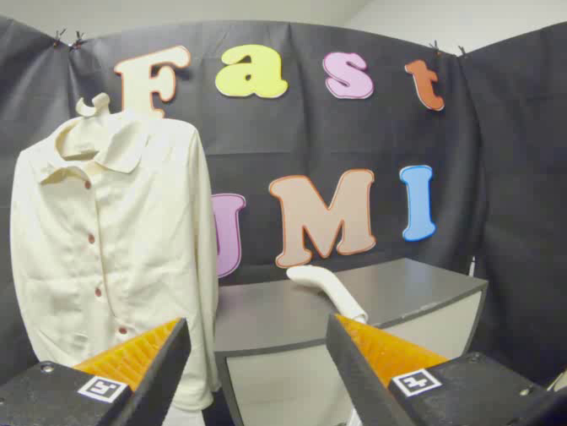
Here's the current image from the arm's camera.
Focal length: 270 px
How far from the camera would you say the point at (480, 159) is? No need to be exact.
988 millimetres.
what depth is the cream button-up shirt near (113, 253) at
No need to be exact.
373 millimetres, roughly.
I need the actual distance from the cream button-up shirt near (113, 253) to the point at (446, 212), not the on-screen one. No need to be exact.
It comes to 1119 millimetres.
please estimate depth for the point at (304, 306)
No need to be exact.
About 498 millimetres.
